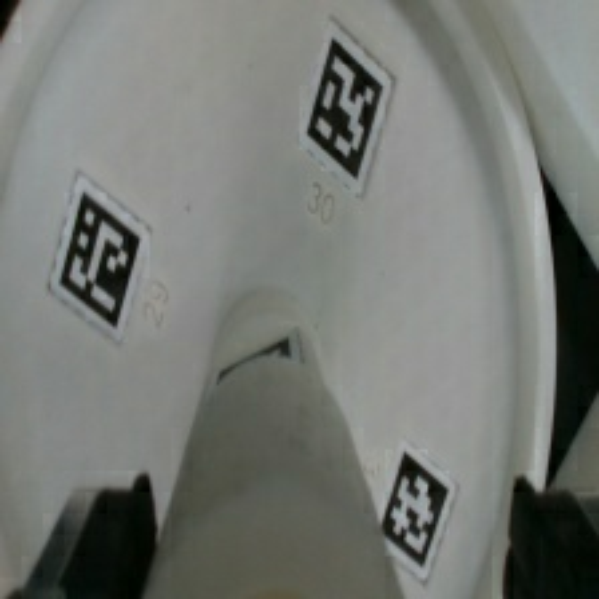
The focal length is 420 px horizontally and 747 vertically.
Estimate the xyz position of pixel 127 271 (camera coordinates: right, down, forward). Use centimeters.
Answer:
(-6.2, -0.5, 14.8)

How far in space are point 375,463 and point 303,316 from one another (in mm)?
44

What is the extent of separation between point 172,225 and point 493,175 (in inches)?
4.58

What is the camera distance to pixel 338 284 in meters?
0.16

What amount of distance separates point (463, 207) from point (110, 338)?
0.428 ft

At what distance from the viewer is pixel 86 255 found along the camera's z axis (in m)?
0.15

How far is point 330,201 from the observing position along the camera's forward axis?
0.15 metres

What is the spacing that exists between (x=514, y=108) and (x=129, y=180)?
0.13 m

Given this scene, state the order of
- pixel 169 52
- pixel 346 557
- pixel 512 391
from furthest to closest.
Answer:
pixel 512 391, pixel 169 52, pixel 346 557

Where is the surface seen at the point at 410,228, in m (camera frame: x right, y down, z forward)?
(0.040, -0.014, 0.157)

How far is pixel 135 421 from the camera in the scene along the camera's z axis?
153mm

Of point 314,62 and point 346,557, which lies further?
point 314,62

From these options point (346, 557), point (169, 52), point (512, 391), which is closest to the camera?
point (346, 557)

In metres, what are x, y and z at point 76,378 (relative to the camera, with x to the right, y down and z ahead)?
(-0.080, 0.017, 0.149)

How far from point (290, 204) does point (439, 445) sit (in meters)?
0.08

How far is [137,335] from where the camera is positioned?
15.0cm

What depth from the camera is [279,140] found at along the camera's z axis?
14.9cm

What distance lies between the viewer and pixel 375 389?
6.35 inches

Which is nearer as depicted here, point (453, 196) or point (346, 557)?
point (346, 557)

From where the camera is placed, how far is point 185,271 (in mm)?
150

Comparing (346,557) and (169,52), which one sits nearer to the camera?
(346,557)

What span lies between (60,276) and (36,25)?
0.05m

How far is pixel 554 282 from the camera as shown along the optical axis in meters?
0.17
